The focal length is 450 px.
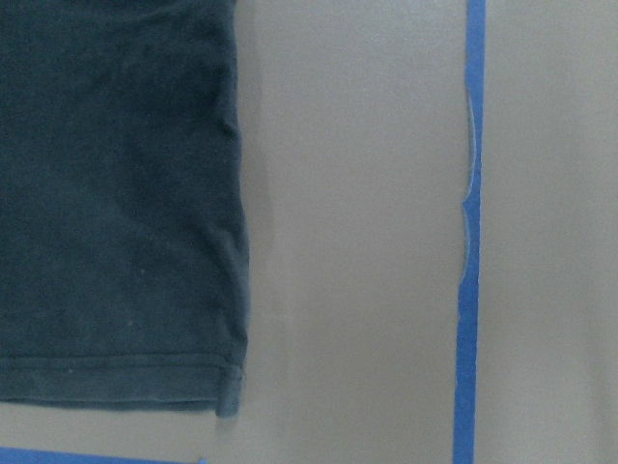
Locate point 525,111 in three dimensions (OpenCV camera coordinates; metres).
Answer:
(0.110, -0.061, 0.228)

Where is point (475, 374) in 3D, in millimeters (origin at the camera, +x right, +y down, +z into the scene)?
(80, 70, 217)

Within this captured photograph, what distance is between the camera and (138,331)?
223mm

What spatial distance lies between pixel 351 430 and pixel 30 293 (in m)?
0.18

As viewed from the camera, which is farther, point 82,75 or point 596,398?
point 82,75

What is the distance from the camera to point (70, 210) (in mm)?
231

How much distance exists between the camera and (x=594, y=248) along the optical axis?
0.722 ft

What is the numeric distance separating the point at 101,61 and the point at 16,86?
0.159 feet

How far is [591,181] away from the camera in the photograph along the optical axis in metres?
0.22

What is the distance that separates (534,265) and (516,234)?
17 mm

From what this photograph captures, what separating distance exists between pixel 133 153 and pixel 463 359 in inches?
7.74

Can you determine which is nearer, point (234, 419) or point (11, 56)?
point (234, 419)

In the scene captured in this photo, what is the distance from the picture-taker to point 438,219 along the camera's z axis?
8.87 inches

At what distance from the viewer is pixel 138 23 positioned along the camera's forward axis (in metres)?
0.24

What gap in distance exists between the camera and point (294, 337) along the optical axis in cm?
22.4

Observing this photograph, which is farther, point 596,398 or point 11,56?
point 11,56

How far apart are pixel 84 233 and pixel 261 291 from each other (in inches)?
3.77

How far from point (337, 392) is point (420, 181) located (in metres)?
0.11

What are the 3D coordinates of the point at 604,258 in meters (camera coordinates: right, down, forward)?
(0.145, 0.014, 0.219)

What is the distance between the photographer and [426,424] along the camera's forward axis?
0.22m

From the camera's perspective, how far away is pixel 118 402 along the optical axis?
22.4 centimetres
